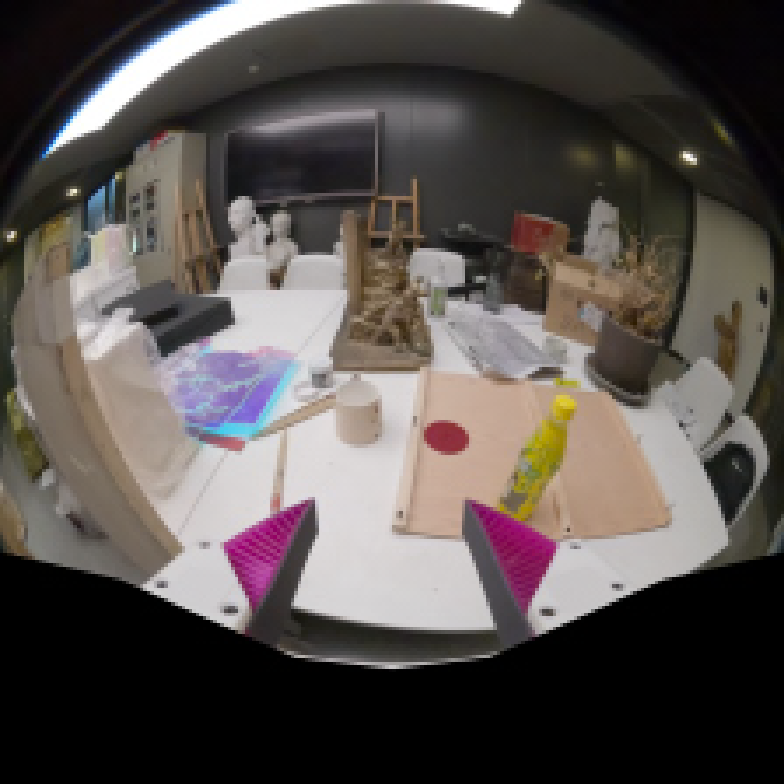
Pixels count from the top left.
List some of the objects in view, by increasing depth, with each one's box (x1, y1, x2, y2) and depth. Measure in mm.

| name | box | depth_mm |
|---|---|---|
| yellow bottle | [497, 396, 578, 522] | 361 |
| wooden drawing board | [392, 368, 672, 539] | 485 |
| red disc | [424, 420, 469, 455] | 593 |
| beige mug | [336, 374, 382, 444] | 608 |
| black box | [102, 280, 178, 326] | 835 |
| black box | [150, 294, 234, 357] | 878 |
| cardboard box | [542, 262, 623, 346] | 950 |
| white chair | [280, 256, 346, 290] | 1688 |
| white bust sculpture | [584, 196, 620, 270] | 1739 |
| white chair | [217, 256, 270, 294] | 1831 |
| cardboard box | [511, 214, 570, 259] | 1893 |
| white chair | [410, 248, 466, 287] | 1899 |
| wall-mounted television | [224, 108, 378, 206] | 1976 |
| white bust sculpture | [228, 196, 270, 259] | 2146 |
| white bust sculpture | [266, 210, 298, 287] | 2402 |

